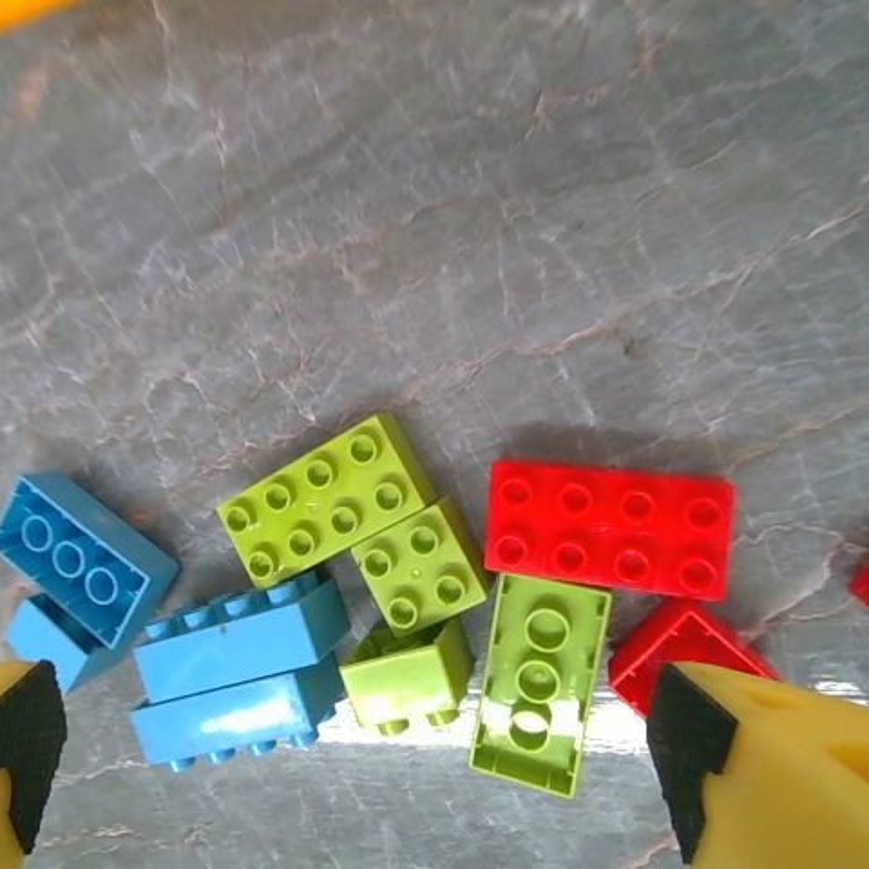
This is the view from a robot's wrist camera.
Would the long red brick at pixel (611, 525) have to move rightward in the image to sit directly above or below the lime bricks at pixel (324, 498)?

No

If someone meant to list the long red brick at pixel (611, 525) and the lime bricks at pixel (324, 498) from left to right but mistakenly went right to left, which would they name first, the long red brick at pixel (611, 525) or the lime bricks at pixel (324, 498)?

The long red brick

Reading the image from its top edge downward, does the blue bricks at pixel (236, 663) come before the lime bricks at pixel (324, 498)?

No

